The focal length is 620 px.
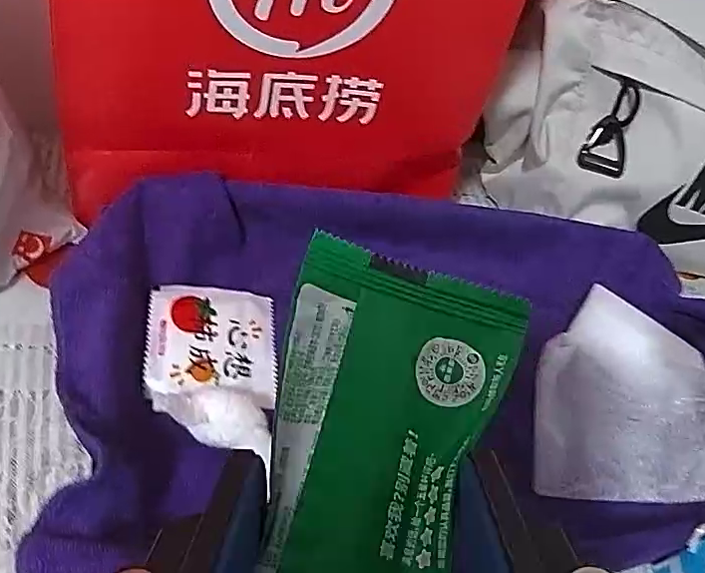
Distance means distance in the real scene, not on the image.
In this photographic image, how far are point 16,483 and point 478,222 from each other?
28.3cm

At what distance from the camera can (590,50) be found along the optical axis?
1.137 ft

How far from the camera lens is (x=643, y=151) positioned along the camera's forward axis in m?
0.357

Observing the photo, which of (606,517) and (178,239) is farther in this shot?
(178,239)

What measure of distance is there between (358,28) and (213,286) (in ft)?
0.482

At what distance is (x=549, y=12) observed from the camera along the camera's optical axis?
1.128 feet

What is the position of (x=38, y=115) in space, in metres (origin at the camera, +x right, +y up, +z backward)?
(-0.201, 0.111, -0.345)

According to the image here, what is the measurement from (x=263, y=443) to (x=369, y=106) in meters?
0.173

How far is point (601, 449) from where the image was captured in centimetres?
28.6

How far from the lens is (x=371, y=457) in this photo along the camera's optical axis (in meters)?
0.121

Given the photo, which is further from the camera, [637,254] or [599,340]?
[637,254]

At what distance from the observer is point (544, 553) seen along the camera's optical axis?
3.24 inches

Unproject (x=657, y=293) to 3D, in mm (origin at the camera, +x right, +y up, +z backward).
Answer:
(192, -3, -352)

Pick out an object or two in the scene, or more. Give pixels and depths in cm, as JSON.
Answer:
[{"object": "white mask", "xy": [630, 407], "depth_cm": 29.7}, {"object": "small white pouch", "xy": [211, 352], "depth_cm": 27.9}, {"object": "long green sachet", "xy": [371, 517], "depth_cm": 11.6}, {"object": "towel", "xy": [401, 238], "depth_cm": 35.3}]

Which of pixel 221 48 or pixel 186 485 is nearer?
pixel 186 485

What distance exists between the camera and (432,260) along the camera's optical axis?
35.9cm

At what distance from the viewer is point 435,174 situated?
0.353 m

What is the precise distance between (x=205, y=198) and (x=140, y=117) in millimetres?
55
